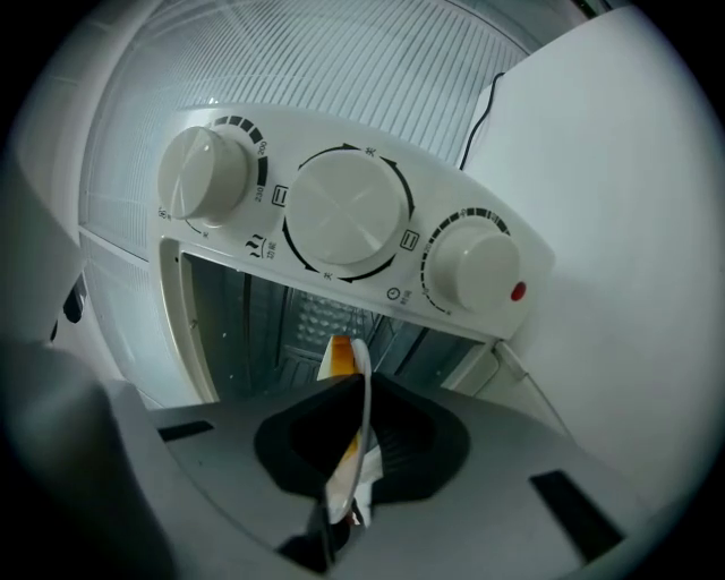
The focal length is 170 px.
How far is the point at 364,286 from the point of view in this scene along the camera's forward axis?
77 mm

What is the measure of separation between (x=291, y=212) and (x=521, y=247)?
0.384ft

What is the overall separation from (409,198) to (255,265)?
74 millimetres

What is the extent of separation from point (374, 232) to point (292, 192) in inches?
1.35

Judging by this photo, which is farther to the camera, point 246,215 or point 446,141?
point 446,141

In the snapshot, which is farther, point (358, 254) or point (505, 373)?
point (505, 373)

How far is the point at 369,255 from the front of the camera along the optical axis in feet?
0.217

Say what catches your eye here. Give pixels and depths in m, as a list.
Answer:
- clock sign [392,293]: 0.080 m
- wave sign [259,245]: 0.066 m

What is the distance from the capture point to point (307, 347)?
40.5 centimetres

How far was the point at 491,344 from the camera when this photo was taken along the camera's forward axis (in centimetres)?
10.6

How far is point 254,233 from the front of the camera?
0.064 meters

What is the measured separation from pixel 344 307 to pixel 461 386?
0.919 feet

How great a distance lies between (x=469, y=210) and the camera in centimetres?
6.6

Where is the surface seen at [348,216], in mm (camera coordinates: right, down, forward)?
(-6, -27, 60)

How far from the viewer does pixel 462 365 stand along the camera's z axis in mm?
118

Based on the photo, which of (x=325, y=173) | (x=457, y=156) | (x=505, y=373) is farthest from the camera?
(x=457, y=156)

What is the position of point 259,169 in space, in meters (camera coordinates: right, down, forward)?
(-0.042, -0.048, 0.054)

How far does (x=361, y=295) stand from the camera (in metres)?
0.080
